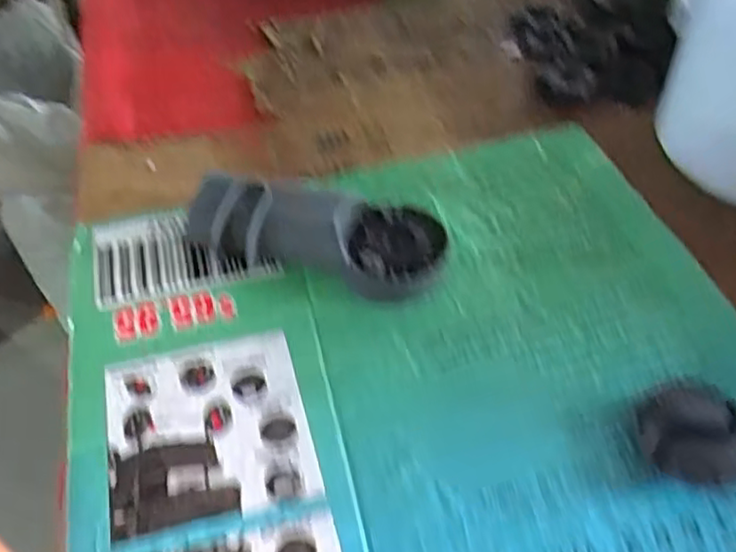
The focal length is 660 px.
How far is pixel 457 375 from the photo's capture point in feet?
1.238

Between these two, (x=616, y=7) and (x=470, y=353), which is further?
(x=616, y=7)

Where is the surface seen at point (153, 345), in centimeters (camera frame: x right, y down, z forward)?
(-12.7, 4.1, 38.6)

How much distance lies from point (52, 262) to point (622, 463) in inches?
40.23

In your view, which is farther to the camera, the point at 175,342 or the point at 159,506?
the point at 175,342

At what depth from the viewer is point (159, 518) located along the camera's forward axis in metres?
0.320

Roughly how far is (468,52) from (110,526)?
0.457m

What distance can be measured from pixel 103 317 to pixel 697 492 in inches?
13.15

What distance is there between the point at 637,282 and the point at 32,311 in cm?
119.9

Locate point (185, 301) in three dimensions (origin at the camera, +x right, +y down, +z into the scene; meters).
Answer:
(-0.113, 0.016, 0.402)

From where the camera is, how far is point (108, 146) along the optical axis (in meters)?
0.492

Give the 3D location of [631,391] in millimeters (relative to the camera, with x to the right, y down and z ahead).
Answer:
(141, 62, 371)

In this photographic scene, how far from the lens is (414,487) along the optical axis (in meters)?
0.341

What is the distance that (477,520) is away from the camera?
32.9cm

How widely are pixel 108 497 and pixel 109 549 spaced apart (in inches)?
1.05

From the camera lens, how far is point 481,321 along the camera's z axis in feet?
1.309

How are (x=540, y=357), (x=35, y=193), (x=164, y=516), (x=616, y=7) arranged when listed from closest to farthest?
(x=164, y=516)
(x=540, y=357)
(x=616, y=7)
(x=35, y=193)

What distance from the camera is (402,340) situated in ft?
1.268

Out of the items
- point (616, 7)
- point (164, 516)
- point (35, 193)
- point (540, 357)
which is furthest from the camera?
point (35, 193)

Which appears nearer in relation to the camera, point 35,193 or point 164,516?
point 164,516

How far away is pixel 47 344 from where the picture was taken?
3.904 feet

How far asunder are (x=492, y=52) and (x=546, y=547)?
41.2 cm

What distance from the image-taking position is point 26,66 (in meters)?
0.953
